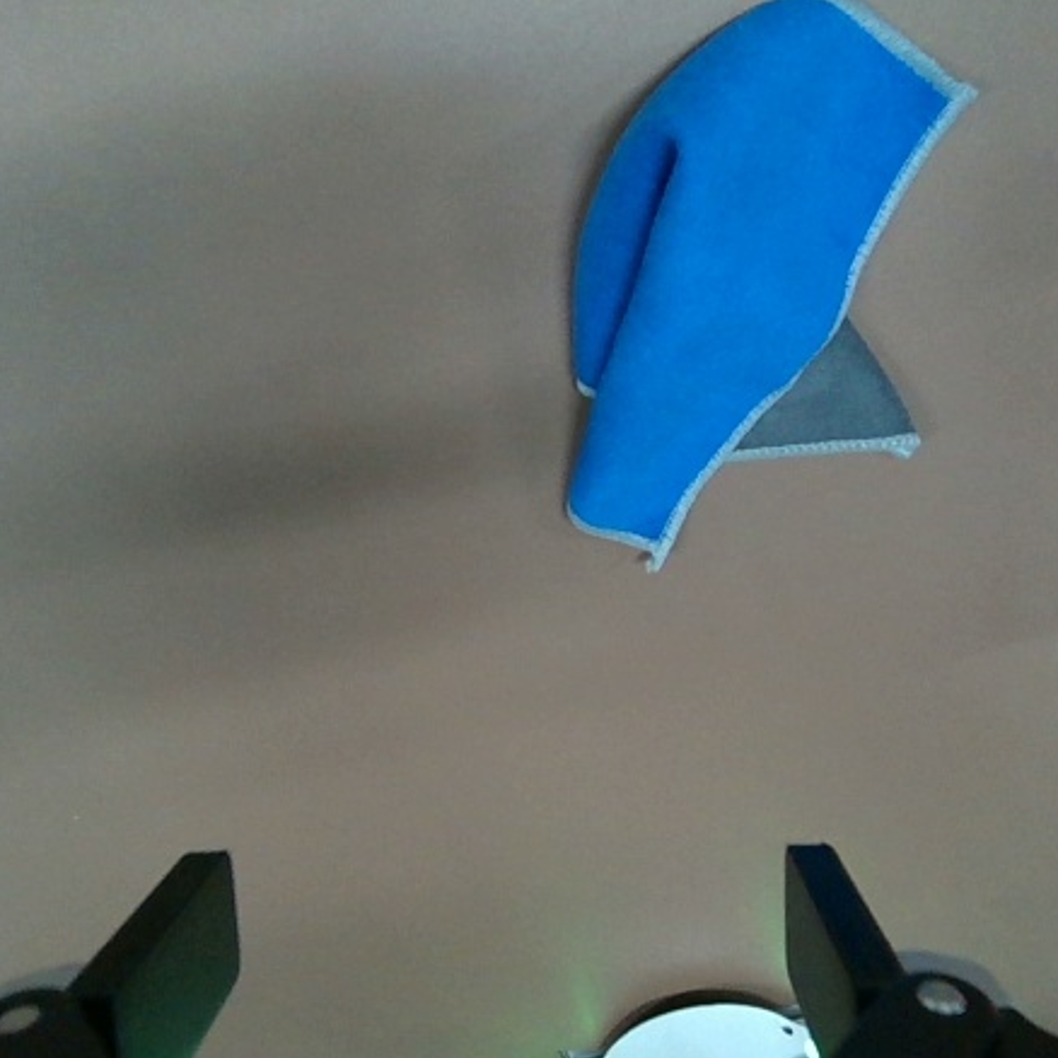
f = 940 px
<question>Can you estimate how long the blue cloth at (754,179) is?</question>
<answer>22.3 centimeters</answer>
